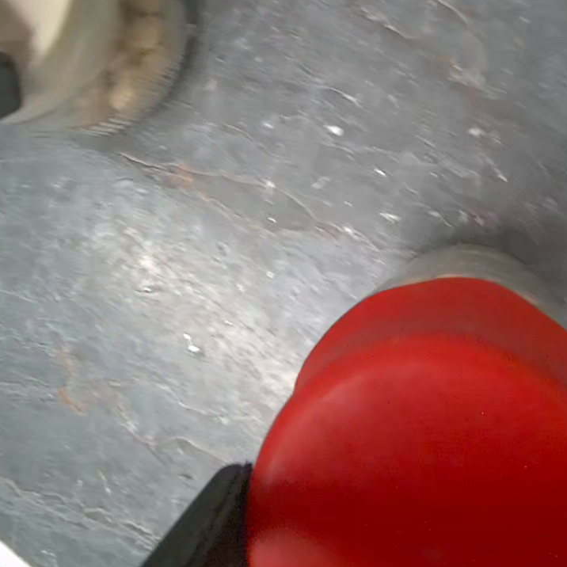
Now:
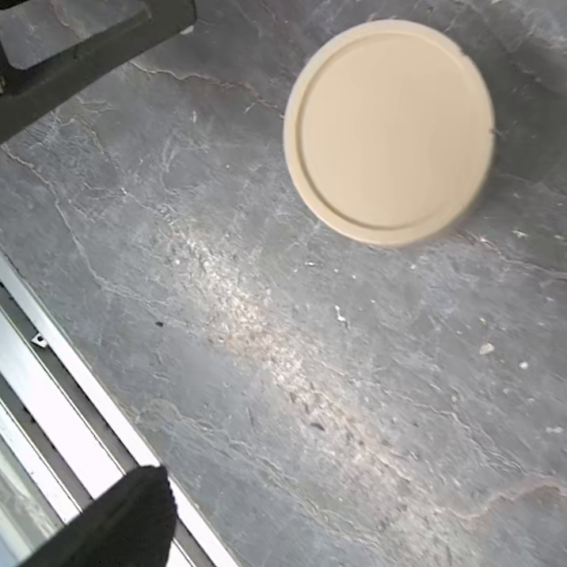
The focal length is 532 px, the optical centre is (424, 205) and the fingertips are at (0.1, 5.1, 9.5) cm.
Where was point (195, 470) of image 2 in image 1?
[48, 549]
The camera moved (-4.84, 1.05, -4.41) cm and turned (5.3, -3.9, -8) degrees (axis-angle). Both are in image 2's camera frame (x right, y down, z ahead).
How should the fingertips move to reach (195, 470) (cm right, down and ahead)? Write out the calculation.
In image 1: (48, 549)
Lens distortion: small
With the camera's turn undone = (48, 549) rotated by (-5.3, 3.9, 8) degrees = (32, 548)
Parallax in x = 32 - 195 = -163 px
Pixels from centre = 32 - 424 = -392 px
Depth = (focal length * move right - pixels from centre * move ahead) / parallax = (532 * (-4.84) - (-392) * (-4.41)) / (-163) = (-2574.88 - 1728.72) / (-163) = -4303.6 / (-163) = 26.4 cm
Right of the camera ~ -11.4 cm
Down from the camera ~ 12.3 cm
From the fingertips = (right, down, depth) - fingertips = (-11.4, 12.3, 26.4) - (0.1, 5.1, 9.5) = (-11.5, 7.2, 16.9) cm
Between the fingers? no
